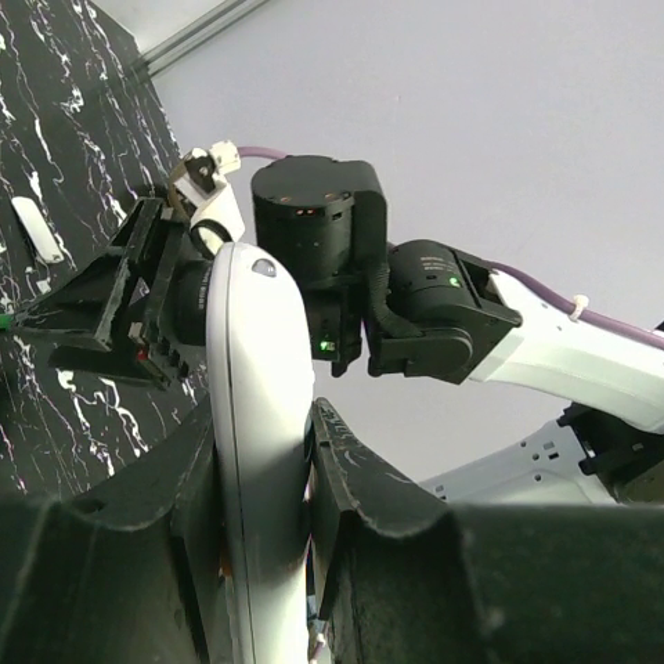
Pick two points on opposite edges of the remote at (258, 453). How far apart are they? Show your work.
Real size ≈ 1.6 cm
Endpoints: (218, 456), (303, 450)
Apparent size = √((303 - 218)² + (456 - 450)²) = 85 px
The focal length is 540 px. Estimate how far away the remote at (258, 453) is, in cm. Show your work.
Depth = focal length × real size / apparent size = 540 × 1.6 / 85 = 10.2 cm
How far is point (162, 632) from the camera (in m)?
0.062
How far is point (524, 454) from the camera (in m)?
0.469
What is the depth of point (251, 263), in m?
0.107
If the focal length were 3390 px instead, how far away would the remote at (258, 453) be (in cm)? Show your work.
Depth = focal length × real size / apparent size = 3390 × 1.6 / 85 = 63.8 cm
